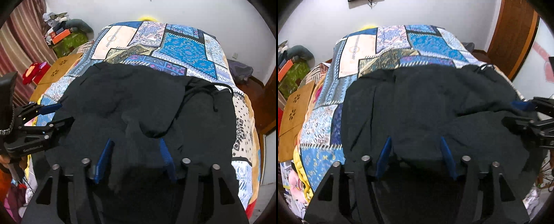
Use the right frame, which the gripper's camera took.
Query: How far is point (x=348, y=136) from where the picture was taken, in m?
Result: 0.163 meters
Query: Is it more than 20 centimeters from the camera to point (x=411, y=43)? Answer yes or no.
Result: yes
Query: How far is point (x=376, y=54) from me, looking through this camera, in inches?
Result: 15.7 inches
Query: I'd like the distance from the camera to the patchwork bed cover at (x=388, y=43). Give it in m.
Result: 0.432 meters
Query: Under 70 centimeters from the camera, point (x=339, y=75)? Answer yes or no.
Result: yes
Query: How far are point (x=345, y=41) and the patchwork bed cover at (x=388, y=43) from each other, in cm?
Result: 24.2 centimeters
